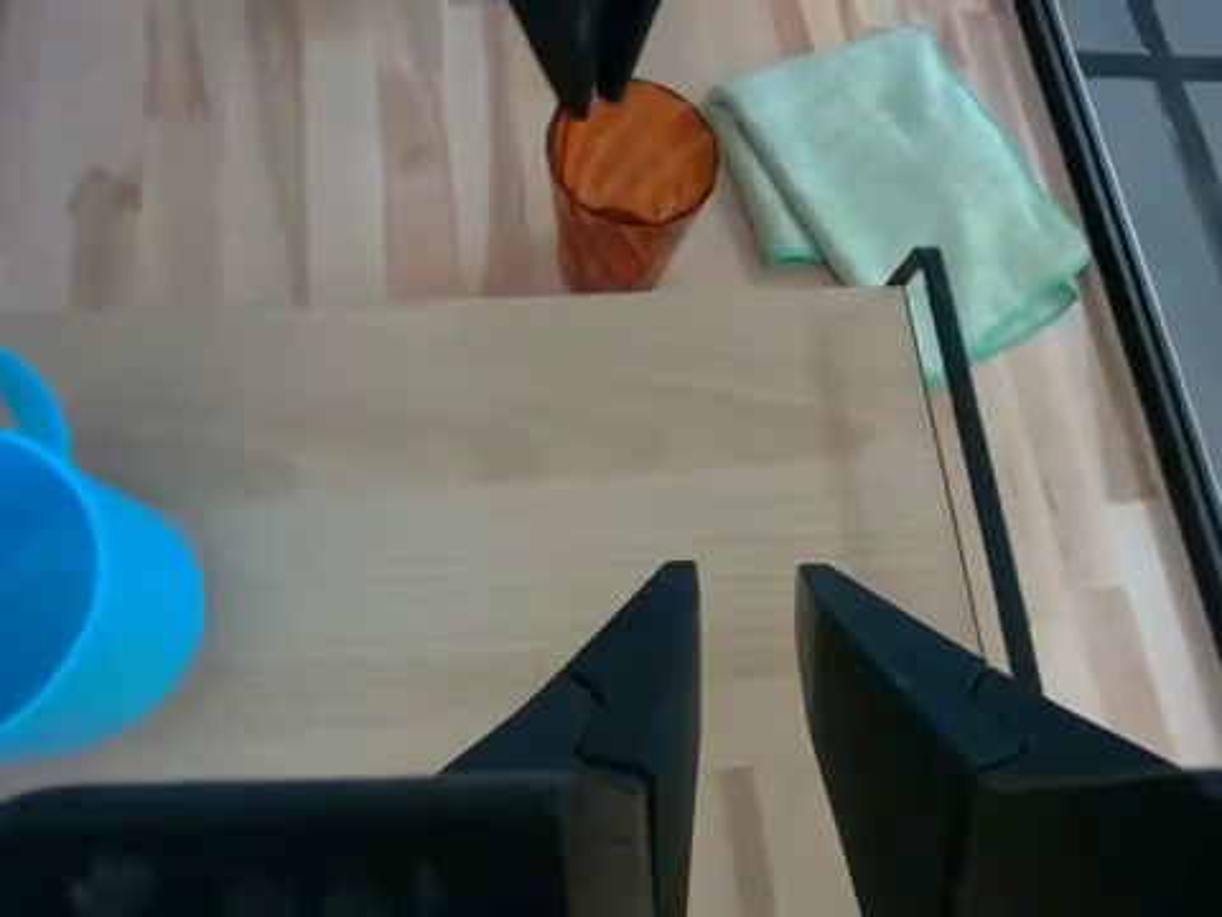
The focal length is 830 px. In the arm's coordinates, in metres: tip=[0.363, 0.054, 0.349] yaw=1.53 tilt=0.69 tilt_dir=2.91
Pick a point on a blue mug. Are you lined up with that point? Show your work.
Blue mug: at (6, 612)
Where the gripper would land if it went straight down: (604, 700)
Offset right in the image: about -0.207 m
Offset up in the image: about 0.020 m
Image right, in the arm's axes = (cos(yaw), sin(yaw)) = (cos(1.53), sin(1.53)) = (0.041, 0.999)
Image up, in the arm's axes = (-sin(yaw), cos(yaw)) = (-0.999, 0.041)
Move = offset right * image right + offset up * image up = -0.207 * (0.041, 0.999) + 0.020 * (-0.999, 0.041) = (-0.028, -0.206) m
Target = tip + move = (0.363, 0.054) + (-0.028, -0.206) = (0.335, -0.152) m
Length of the move = sqrt((-0.028)^2 + (-0.206)^2) = 0.208 m
Lined up (within 0.02 m)? 0.208 >= 0.02, so no
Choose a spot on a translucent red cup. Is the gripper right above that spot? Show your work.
Translucent red cup: at (630, 174)
Where the gripper would land if it went straight down: (604, 700)
Offset right in the image: about 0.000 m
Offset up in the image: about 0.287 m
Image right, in the arm's axes = (cos(yaw), sin(yaw)) = (cos(1.53), sin(1.53)) = (0.041, 0.999)
Image up, in the arm's axes = (-sin(yaw), cos(yaw)) = (-0.999, 0.041)
Move = offset right * image right + offset up * image up = 0.000 * (0.041, 0.999) + 0.287 * (-0.999, 0.041) = (-0.287, 0.012) m
Target = tip + move = (0.363, 0.054) + (-0.287, 0.012) = (0.076, 0.066) m
Length of the move = sqrt((-0.287)^2 + 0.012^2) = 0.287 m
Lined up (within 0.02 m)? 0.287 >= 0.02, so no
